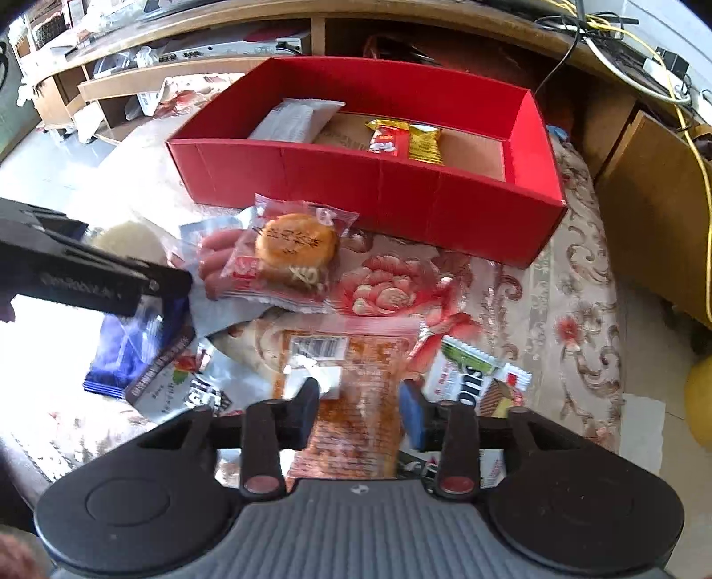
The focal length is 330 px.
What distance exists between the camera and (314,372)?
19.2 centimetres

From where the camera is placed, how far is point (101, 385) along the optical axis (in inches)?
6.90

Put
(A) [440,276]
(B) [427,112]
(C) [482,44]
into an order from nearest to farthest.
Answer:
(A) [440,276] < (B) [427,112] < (C) [482,44]

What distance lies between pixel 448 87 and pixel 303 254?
23.8cm

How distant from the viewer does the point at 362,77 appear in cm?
28.6

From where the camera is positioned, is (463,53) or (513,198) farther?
(463,53)

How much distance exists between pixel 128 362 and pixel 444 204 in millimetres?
228

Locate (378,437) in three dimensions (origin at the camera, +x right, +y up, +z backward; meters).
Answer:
(0.011, -0.070, -0.174)

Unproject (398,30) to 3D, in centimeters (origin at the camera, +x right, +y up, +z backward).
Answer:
(5.5, 39.4, -34.2)

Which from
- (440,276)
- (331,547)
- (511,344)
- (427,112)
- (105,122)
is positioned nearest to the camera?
(331,547)

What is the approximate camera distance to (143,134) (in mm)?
328

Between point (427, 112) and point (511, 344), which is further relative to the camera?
point (427, 112)

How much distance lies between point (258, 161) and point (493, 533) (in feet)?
0.750

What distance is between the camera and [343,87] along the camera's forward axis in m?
0.300

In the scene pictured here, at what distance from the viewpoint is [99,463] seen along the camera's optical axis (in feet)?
0.161

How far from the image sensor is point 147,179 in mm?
280

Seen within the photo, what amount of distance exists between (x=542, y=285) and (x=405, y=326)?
11.1cm

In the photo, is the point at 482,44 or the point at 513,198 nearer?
the point at 513,198

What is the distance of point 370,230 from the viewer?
0.236m

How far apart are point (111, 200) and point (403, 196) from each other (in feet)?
0.994

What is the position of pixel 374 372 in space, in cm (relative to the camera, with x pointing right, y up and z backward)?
(0.9, -3.6, -19.3)

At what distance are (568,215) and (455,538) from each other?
29.9 centimetres

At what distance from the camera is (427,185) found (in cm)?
18.5
